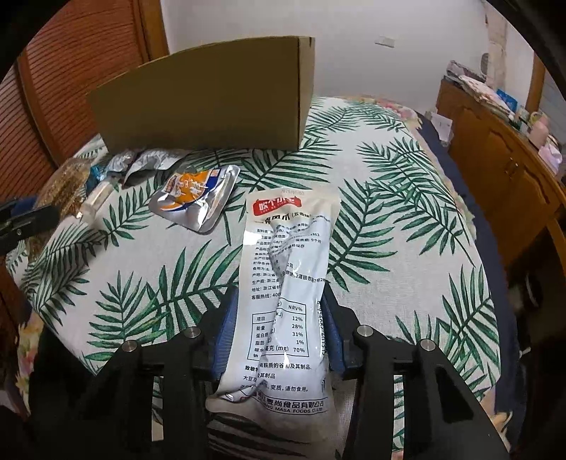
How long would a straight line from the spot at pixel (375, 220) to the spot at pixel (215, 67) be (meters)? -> roughly 0.197 m
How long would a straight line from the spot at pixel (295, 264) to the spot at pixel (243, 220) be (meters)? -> roughly 0.071 m
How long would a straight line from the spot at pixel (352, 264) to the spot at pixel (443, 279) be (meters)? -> roughly 0.075 m
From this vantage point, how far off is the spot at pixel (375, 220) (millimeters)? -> 161 mm from the camera.
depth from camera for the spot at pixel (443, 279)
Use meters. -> 0.125 m.
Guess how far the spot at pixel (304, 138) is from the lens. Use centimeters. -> 24.2 cm, roughly.
